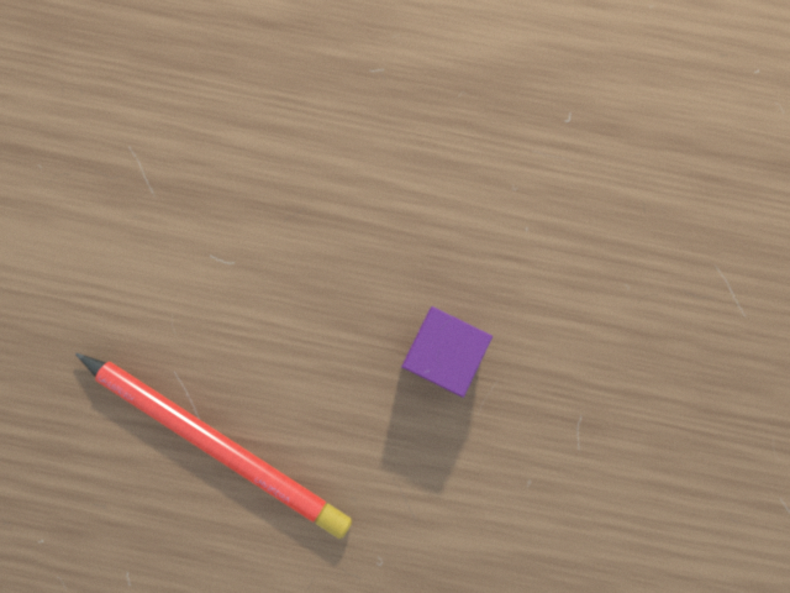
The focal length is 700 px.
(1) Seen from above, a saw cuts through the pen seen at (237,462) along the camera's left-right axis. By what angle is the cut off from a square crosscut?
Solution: 60°
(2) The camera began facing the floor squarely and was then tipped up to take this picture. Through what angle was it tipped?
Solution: 5°
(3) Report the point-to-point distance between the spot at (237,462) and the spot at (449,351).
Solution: 0.09 m
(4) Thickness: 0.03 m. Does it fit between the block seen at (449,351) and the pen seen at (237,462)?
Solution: yes
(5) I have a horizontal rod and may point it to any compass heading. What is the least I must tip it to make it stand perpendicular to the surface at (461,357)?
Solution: 90°
